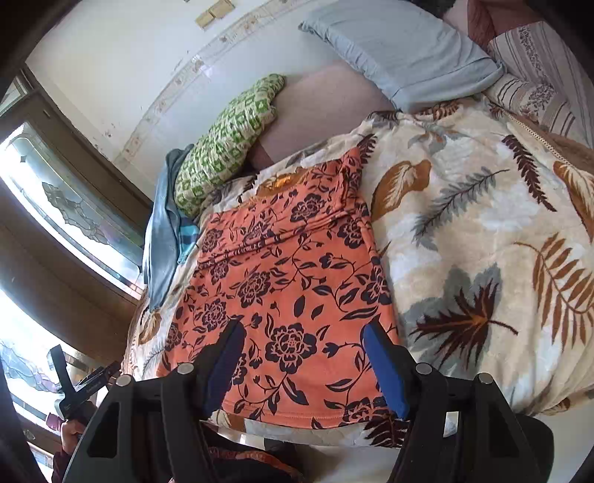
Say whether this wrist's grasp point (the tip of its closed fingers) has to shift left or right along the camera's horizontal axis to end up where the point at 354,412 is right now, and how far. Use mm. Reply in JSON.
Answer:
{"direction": "right", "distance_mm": 51}

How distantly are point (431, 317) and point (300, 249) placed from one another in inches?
9.93

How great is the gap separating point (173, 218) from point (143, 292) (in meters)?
0.35

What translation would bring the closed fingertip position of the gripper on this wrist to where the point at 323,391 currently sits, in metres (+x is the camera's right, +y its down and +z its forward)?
(0.025, 0.113, 0.103)

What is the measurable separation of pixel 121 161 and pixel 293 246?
1412 mm

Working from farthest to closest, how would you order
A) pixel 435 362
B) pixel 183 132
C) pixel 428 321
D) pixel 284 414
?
pixel 183 132 → pixel 284 414 → pixel 428 321 → pixel 435 362

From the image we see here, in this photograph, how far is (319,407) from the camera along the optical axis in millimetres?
220

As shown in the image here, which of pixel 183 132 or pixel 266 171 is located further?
pixel 183 132

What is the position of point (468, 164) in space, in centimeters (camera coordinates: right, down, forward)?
(29.8, -17.3, 29.8)

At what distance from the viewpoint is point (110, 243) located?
0.94 metres

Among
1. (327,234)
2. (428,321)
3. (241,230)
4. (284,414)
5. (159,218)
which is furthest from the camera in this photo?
(159,218)

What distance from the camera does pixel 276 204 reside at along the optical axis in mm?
510

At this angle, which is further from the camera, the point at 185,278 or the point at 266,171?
the point at 266,171

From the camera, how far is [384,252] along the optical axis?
12.03 inches

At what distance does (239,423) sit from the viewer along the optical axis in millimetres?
284

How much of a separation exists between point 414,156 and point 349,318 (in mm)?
350

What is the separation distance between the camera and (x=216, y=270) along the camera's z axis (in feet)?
1.69

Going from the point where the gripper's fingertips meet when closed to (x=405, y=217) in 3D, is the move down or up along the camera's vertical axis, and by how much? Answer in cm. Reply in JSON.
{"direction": "up", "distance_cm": 10.1}

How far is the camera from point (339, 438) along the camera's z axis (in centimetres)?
21.0

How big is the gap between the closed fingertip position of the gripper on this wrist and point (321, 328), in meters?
0.16

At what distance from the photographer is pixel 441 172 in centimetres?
32.6

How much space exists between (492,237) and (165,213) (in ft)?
2.95

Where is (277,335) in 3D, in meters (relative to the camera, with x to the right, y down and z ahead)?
(-0.034, 0.105, 0.314)

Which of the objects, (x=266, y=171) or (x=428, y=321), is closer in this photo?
(x=428, y=321)

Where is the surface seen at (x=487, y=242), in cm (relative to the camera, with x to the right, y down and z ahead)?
(23.5, -2.5, 21.7)

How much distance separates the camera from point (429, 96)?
357mm

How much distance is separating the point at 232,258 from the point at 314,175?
0.852ft
